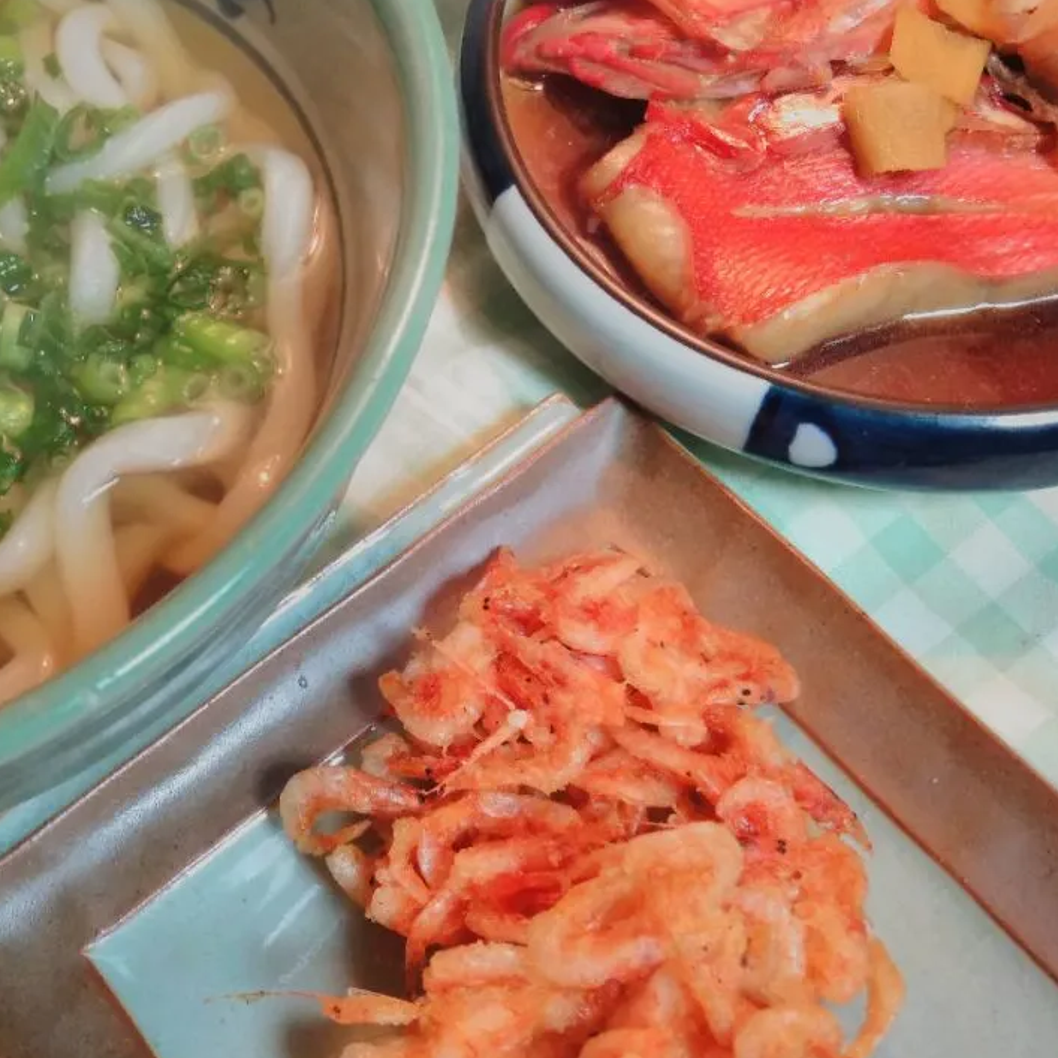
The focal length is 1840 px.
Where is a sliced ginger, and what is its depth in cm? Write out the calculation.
Pixel: (898, 124)
Edges: (844, 112), (948, 138)
Apparent size = sqrt((948 - 844)^2 + (138 - 112)^2) = 107 px
Real size: about 2.4 cm
Distance from the camera = focal length * real size / apparent size = 1840 * 2.4 / 107 = 41.3 cm
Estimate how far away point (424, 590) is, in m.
0.400
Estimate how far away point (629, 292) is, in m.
0.404
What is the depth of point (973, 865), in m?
0.374
